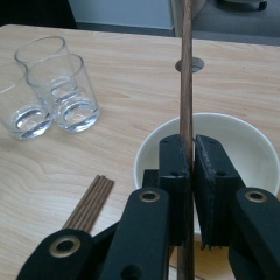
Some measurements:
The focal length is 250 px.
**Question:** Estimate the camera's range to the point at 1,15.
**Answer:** ~1541 mm.

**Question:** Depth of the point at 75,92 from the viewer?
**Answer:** ~328 mm.

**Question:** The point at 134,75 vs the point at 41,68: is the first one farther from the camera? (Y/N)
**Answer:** Y.

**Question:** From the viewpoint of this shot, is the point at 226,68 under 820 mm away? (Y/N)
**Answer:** Y.

